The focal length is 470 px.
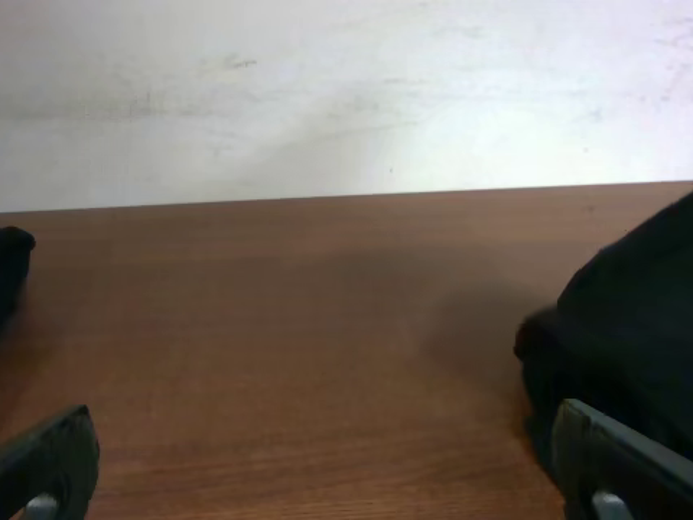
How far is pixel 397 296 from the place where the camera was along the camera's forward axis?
43.0 cm

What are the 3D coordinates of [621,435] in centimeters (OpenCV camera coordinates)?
(4.5, 2.9, 7.8)

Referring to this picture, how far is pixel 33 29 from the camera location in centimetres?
49.3

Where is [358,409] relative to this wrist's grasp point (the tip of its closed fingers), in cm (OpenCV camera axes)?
(1.3, 6.7, 22.1)

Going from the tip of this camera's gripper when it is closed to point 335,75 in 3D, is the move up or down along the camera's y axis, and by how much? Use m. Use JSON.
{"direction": "up", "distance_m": 0.252}

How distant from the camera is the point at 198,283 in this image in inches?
17.62

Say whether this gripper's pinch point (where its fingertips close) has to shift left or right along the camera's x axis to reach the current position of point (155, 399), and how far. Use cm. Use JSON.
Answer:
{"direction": "left", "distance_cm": 12.8}

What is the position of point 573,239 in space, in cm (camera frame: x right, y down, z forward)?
(24.9, -2.3, 52.4)

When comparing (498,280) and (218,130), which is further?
(218,130)

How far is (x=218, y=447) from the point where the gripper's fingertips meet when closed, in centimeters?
22.2

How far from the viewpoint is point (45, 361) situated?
1.150 feet

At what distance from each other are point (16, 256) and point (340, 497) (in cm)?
32.7

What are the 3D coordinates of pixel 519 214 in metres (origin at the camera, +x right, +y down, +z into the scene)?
(0.209, -0.056, 0.580)

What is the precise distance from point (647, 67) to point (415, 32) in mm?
301

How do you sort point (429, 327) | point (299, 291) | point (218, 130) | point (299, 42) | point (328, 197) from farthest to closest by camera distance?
point (328, 197) → point (218, 130) → point (299, 42) → point (299, 291) → point (429, 327)

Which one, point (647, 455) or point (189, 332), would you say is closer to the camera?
point (647, 455)

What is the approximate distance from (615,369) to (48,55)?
0.610 metres

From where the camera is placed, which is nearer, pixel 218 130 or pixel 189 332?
pixel 189 332

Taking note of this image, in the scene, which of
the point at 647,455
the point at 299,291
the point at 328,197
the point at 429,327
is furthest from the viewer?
the point at 328,197

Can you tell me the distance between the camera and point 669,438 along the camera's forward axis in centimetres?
23.1

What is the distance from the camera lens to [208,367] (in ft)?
1.144

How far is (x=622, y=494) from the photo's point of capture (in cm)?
7.7

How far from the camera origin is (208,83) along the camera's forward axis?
542 millimetres

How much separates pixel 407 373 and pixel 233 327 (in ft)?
0.490

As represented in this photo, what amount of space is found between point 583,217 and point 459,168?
0.535 ft

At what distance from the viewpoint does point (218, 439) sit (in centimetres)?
29.2

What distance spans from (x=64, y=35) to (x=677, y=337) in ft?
2.015
